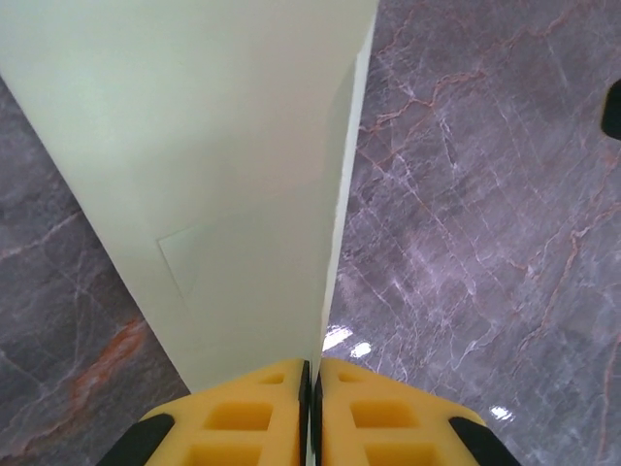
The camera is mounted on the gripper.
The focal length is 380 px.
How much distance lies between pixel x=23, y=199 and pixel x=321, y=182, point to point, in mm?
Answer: The distance is about 73 mm.
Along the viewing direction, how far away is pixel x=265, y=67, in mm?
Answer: Somewhere near 104 mm.
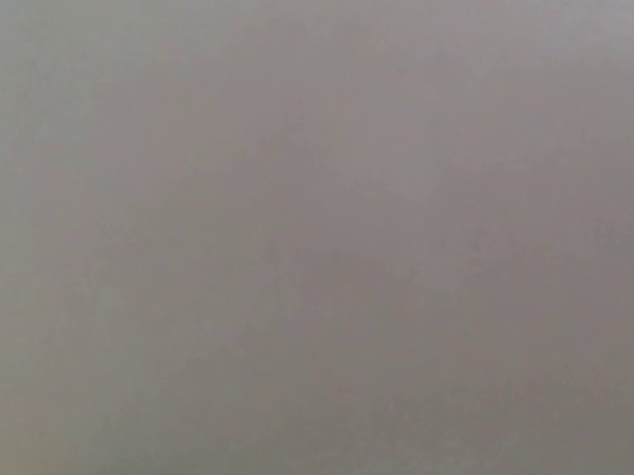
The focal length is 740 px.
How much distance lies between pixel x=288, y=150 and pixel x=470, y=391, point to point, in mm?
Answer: The distance is about 36 mm.
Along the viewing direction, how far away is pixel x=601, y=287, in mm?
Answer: Somewhere near 84 mm.
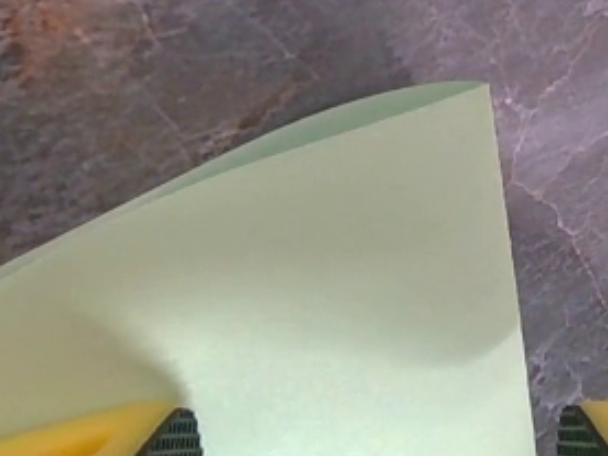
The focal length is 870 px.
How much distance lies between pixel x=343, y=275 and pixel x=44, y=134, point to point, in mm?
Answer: The distance is about 36 mm.
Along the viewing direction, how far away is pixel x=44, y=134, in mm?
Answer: Somewhere near 75 mm.
